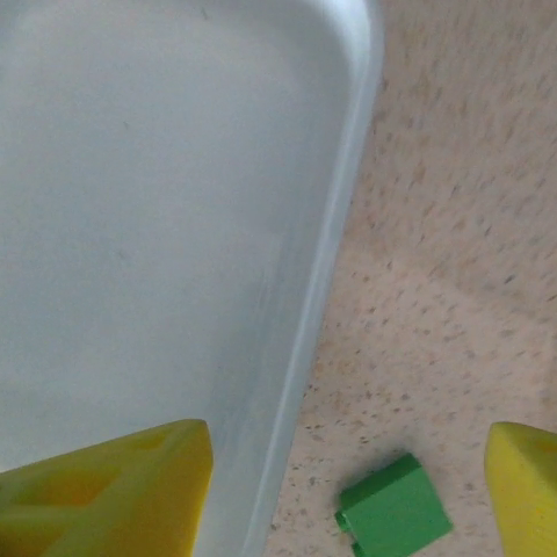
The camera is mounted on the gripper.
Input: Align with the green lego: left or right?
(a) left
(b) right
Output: b
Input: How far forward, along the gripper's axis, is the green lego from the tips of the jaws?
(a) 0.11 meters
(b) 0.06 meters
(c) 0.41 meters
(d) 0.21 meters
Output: b
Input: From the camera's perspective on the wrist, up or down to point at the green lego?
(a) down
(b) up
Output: a
